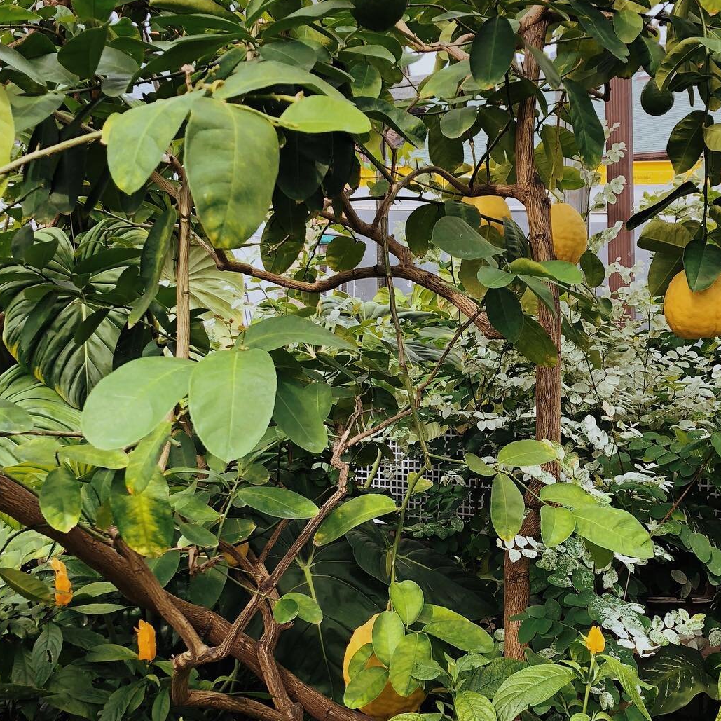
Input: If you stretched a string from the large yellow citron fruit @ (x=388, y=693) straight to the brown tree trunk @ (x=544, y=374), how long would it be in feet?
Output: My estimate is 1.7ft.
